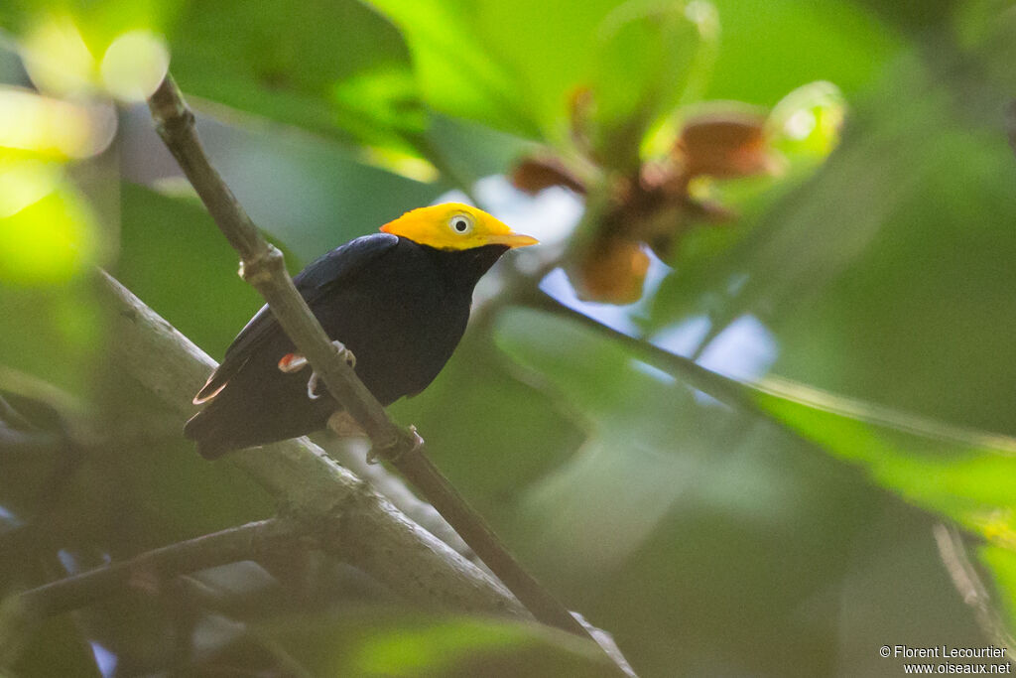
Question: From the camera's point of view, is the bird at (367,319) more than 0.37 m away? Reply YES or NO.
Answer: NO

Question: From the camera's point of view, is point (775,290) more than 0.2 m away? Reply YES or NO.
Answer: YES

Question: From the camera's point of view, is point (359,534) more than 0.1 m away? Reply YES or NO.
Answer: YES

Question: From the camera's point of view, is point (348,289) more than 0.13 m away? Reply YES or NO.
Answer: YES

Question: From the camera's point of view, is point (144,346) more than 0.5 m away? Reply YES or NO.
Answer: NO

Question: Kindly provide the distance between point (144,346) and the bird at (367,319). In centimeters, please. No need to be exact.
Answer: 5 cm

